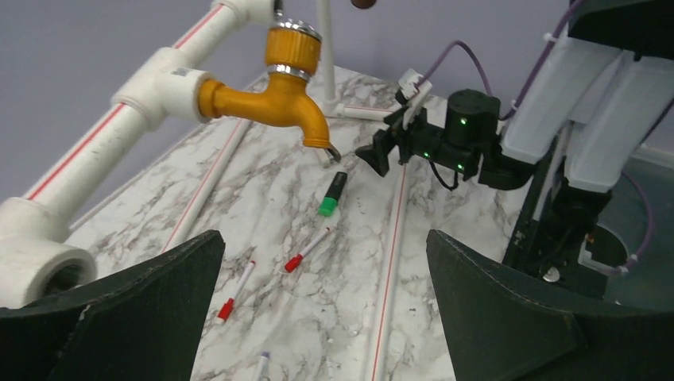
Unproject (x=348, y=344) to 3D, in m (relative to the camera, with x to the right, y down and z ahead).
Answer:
(0.012, 0.217, 0.498)

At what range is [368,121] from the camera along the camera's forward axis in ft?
2.61

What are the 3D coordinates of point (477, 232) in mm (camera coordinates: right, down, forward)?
(240, 66, 601)

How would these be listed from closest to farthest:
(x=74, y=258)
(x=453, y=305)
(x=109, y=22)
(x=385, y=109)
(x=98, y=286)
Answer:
1. (x=98, y=286)
2. (x=453, y=305)
3. (x=74, y=258)
4. (x=109, y=22)
5. (x=385, y=109)

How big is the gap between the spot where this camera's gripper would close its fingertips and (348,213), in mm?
492

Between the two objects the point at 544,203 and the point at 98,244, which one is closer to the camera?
the point at 544,203

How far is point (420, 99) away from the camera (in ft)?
1.65

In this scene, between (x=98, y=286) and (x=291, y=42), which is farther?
(x=291, y=42)

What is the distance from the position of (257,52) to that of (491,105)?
66.2cm

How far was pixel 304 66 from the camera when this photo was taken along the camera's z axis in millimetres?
233

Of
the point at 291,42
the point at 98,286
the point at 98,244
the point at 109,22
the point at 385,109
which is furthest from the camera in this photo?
the point at 385,109

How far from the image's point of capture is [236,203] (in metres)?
0.67

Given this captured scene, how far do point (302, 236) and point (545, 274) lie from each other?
402 mm

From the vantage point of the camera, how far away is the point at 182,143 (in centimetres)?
78.4

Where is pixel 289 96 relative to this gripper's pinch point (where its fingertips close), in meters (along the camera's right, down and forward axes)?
(-0.027, -0.086, 0.086)

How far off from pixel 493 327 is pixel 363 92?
83.3cm

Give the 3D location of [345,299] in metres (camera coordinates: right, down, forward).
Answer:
(0.008, 0.165, 0.540)

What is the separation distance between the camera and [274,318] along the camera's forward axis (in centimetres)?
52.7

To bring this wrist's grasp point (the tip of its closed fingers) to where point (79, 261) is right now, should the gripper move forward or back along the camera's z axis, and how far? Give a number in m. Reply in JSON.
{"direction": "forward", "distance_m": 0.019}

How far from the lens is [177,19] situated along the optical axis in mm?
678

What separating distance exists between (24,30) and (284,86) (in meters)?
0.52

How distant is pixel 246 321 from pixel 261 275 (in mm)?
75

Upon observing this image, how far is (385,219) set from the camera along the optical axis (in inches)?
24.71

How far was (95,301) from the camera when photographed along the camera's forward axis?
0.242 feet

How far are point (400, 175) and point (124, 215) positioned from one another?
54.7cm

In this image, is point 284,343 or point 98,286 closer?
point 98,286

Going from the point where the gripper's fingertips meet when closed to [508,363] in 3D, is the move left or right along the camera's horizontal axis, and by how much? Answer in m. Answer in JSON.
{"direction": "right", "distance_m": 0.047}
